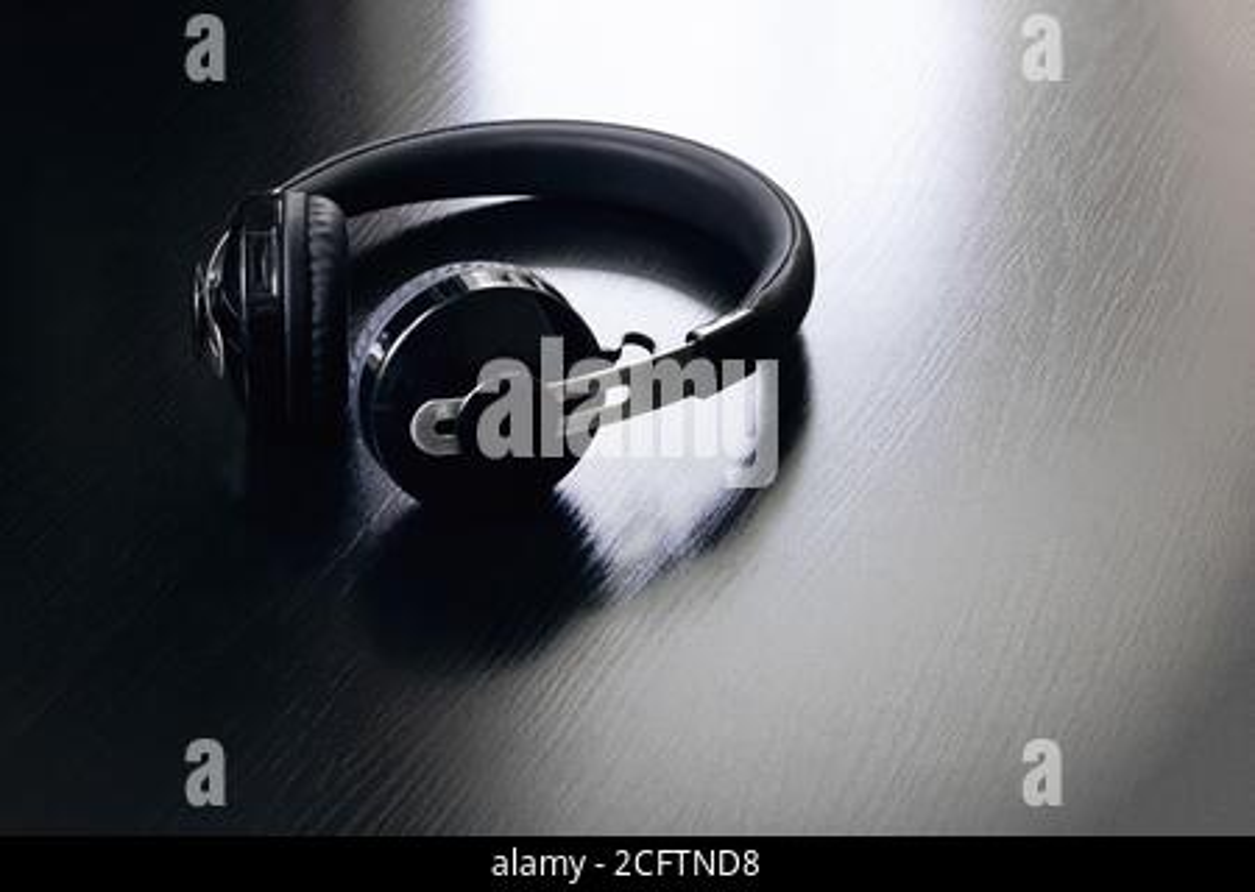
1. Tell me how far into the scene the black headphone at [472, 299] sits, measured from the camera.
about 101.3 centimetres
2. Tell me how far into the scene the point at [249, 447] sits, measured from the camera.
about 109.3 centimetres
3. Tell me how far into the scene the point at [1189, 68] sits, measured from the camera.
about 136.2 centimetres
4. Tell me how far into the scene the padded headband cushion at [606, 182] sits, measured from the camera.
about 122.6 centimetres
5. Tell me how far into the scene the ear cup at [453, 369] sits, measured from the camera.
about 102.2 centimetres
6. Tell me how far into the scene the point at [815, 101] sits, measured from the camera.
about 133.5 centimetres
